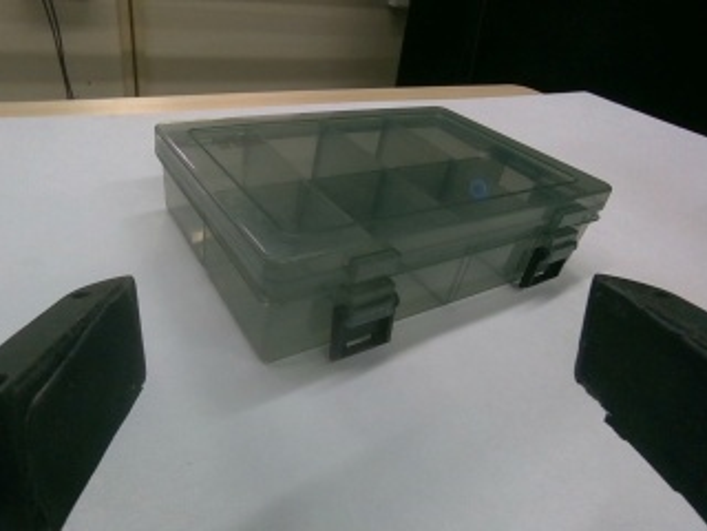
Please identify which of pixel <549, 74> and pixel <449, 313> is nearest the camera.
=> Pixel <449, 313>.
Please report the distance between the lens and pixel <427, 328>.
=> Around 21.5 centimeters.
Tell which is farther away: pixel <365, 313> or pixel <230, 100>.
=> Pixel <230, 100>.
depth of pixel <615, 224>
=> Around 34.2 centimeters.
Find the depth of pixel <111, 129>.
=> Around 32.3 centimeters.
